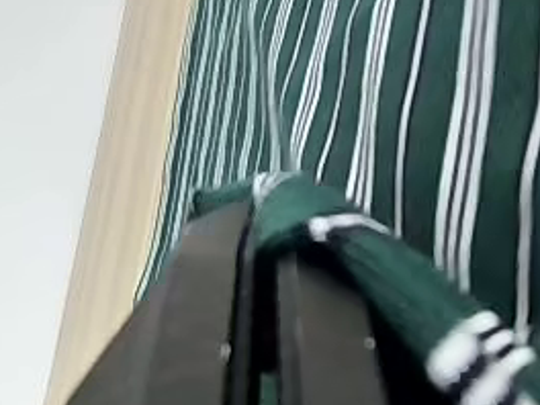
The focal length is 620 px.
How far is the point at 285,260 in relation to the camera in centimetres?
7.5

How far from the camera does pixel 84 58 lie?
2.334 ft

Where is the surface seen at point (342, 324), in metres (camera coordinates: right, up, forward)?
(0.008, -0.013, 0.066)

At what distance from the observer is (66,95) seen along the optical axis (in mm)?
704

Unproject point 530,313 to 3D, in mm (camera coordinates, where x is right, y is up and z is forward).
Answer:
(46, -19, 112)

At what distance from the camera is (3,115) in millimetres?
678

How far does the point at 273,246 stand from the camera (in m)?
0.076

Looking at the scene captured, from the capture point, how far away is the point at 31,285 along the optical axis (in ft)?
2.267

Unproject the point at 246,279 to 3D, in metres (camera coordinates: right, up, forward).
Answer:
(-0.003, -0.009, 0.073)

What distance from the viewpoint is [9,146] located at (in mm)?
681

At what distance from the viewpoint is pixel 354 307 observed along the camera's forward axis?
68mm

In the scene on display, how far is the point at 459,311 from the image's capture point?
0.068 metres
